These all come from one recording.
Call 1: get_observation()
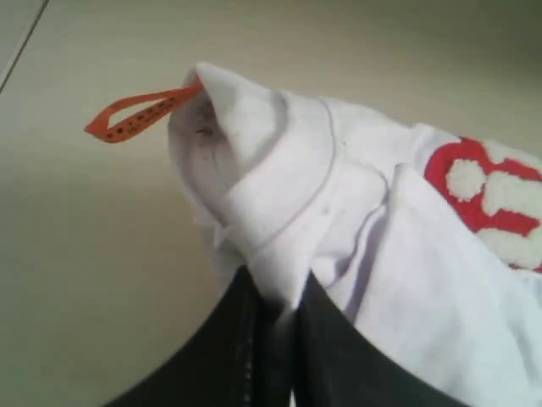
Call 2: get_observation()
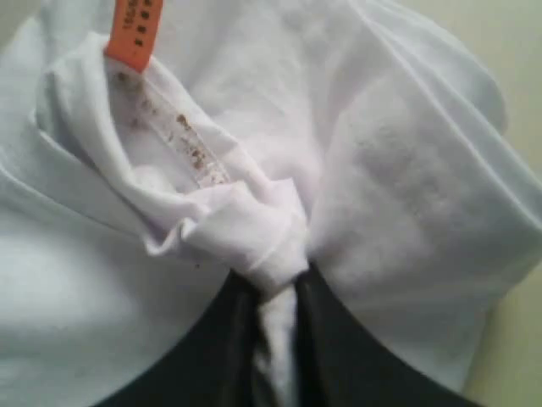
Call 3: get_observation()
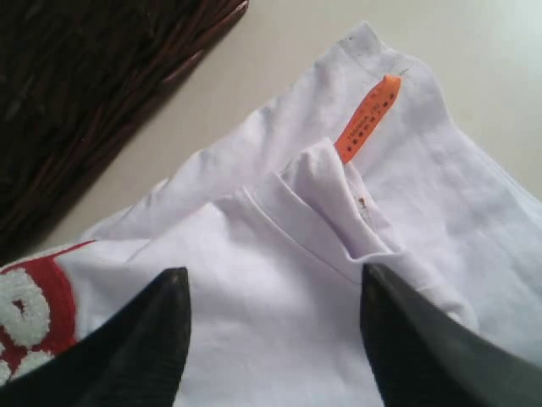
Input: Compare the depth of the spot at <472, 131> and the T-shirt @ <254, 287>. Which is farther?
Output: The farther one is the spot at <472, 131>.
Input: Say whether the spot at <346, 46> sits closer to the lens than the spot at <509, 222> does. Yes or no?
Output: no
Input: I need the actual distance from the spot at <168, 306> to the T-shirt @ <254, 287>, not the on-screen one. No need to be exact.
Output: Close to 11 cm.
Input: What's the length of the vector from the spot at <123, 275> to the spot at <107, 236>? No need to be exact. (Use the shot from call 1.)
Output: It comes to 3 cm.
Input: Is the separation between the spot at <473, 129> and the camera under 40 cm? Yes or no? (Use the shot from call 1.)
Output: yes
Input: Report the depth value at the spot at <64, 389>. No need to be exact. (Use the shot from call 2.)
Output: The spot at <64, 389> sits about 12 cm away.
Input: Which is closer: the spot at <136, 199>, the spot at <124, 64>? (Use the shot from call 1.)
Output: The spot at <136, 199>, by the look of it.
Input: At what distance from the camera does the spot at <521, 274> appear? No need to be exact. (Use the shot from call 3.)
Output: About 19 cm from the camera.
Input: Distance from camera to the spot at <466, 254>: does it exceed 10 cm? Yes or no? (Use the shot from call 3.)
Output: yes
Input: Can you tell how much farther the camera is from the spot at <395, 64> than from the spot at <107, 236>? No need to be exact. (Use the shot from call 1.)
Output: Depth difference is 7 cm.
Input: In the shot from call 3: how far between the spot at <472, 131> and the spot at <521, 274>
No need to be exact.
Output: Roughly 9 cm.
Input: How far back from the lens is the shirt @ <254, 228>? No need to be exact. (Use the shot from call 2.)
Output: Maybe 11 cm.
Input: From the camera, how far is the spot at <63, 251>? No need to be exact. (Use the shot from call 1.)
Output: Somewhere near 27 cm.
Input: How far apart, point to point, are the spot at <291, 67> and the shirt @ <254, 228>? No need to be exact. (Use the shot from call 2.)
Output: Estimated: 7 cm.
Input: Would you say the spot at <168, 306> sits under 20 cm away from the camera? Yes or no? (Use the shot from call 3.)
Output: yes
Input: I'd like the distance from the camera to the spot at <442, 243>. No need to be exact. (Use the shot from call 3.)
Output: 21 cm.
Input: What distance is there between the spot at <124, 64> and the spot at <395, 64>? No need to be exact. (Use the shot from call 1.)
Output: Estimated: 22 cm.
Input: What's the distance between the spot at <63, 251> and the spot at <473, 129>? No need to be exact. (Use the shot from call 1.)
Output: Around 29 cm, point to point.
